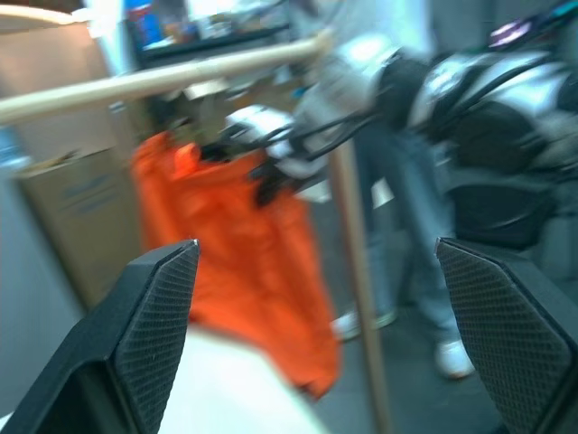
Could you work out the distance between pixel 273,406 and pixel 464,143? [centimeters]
28
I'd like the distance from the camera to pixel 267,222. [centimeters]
45
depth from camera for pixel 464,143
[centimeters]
28
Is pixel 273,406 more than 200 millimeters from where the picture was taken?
Yes
